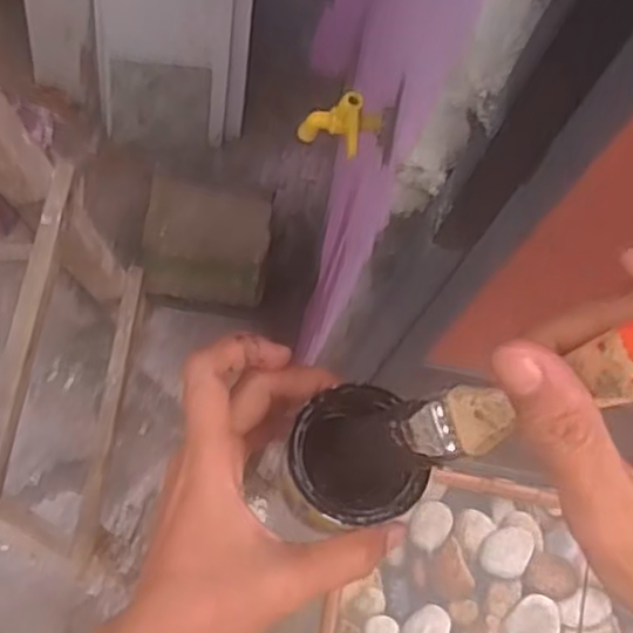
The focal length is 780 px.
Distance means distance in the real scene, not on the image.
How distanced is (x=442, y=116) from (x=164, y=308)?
1018mm

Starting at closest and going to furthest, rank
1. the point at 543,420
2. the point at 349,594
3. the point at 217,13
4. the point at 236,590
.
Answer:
the point at 543,420 < the point at 236,590 < the point at 349,594 < the point at 217,13

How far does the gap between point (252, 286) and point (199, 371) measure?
3.728 feet

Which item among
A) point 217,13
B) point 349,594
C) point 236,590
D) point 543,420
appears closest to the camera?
point 543,420

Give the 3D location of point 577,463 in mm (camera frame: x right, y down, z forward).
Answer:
(67, 39, 212)

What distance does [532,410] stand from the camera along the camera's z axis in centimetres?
21.3

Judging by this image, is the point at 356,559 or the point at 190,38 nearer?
the point at 356,559

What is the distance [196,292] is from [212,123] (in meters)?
0.40

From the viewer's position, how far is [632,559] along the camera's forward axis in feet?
0.72

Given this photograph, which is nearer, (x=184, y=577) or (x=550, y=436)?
(x=550, y=436)

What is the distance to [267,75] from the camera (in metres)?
1.62

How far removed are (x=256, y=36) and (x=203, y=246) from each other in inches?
17.33

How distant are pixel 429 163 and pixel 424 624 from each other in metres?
0.96

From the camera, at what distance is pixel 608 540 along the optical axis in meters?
0.22

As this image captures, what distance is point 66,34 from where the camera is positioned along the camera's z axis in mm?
1538

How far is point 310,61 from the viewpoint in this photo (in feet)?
5.44

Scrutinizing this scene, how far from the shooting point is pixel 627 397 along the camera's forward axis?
20.9 cm

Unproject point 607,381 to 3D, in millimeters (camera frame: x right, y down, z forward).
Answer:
(74, 17, 212)

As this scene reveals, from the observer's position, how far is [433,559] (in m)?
1.35

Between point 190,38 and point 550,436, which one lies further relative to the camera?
point 190,38

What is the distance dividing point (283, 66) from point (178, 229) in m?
0.44

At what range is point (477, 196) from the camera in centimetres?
57.6

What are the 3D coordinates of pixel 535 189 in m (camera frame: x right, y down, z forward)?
(0.146, -0.086, 0.559)
